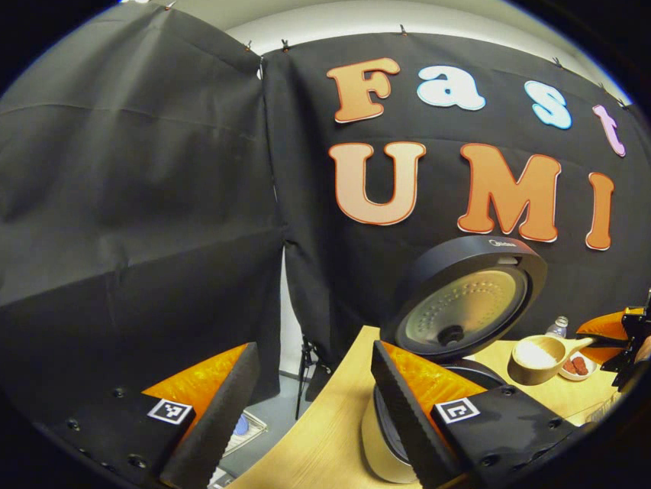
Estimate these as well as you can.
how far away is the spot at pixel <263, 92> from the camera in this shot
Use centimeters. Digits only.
88.1
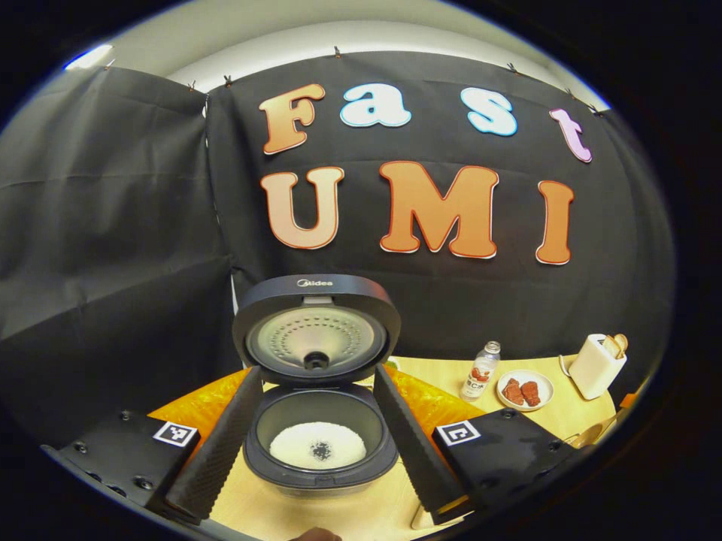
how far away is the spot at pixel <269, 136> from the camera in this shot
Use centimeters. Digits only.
73.9
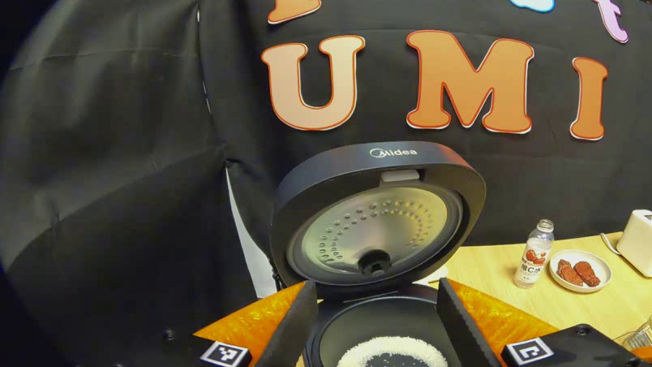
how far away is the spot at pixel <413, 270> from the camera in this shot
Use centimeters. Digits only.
33.6
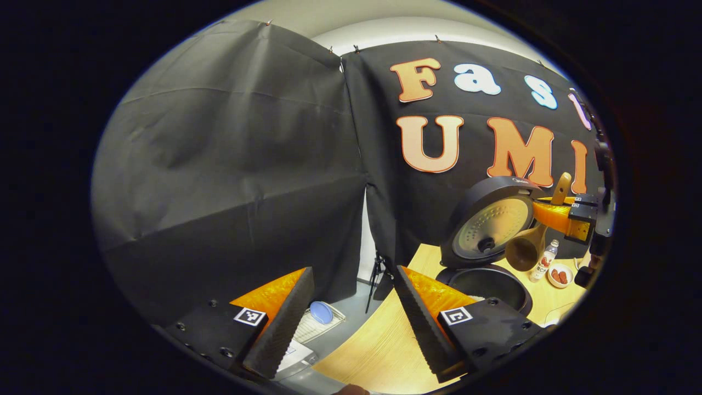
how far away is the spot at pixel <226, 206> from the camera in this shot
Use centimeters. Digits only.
36.8
